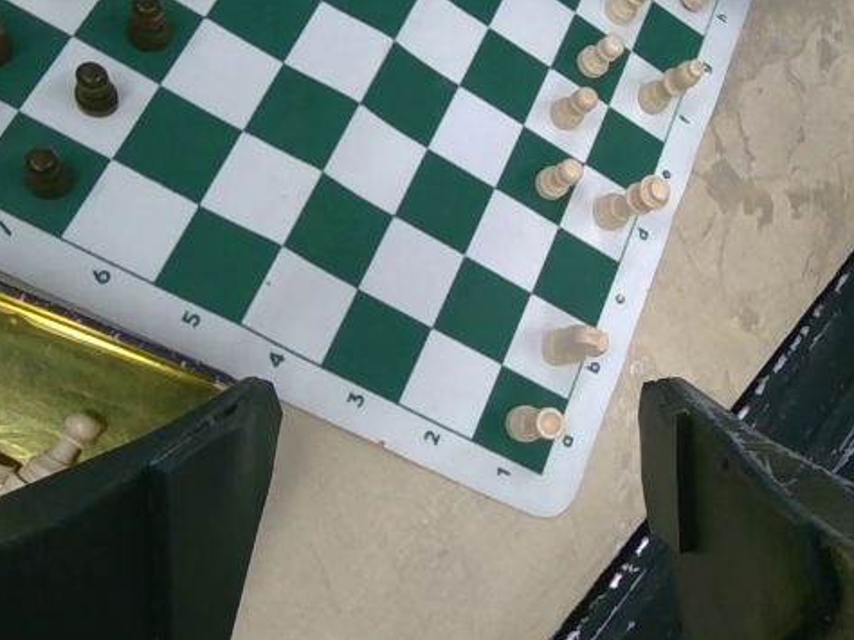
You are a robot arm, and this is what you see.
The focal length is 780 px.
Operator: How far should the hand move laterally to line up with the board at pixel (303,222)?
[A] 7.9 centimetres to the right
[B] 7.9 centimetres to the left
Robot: B
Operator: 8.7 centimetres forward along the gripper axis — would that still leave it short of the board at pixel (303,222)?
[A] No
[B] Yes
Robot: B
